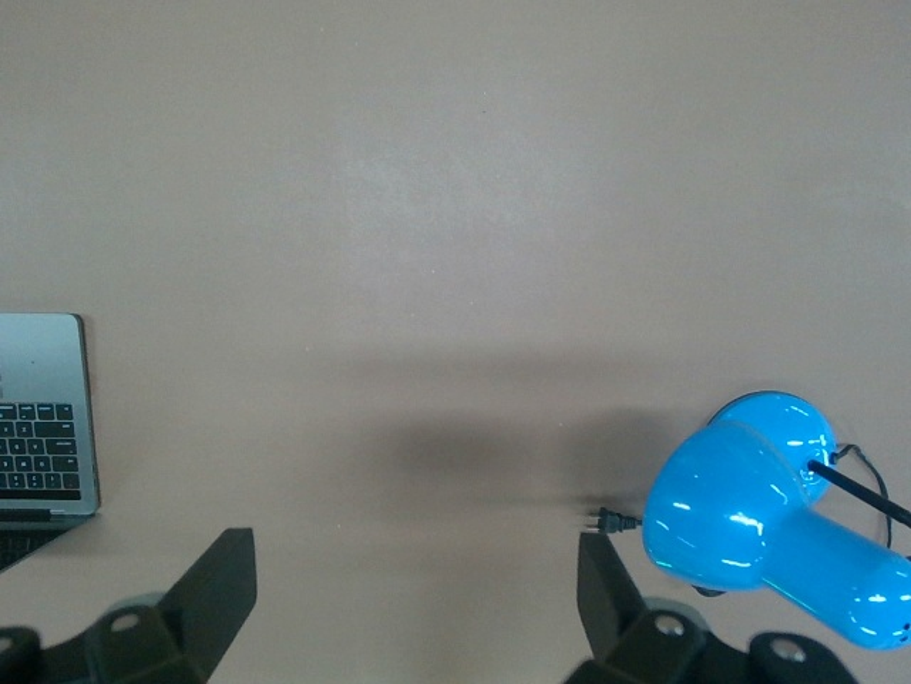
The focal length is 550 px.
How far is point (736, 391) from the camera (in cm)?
55.9
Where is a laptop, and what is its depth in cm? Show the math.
Pixel: (49, 470)
Endpoints: (49, 314), (49, 540)
Size in pixels = 540 - 314 = 226 px
Real size ~ 22.6 cm
Distance = focal length * real size / size in pixels = 550 * 22.6 / 226 = 55.0 cm
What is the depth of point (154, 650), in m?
0.097
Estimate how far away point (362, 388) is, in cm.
56.0
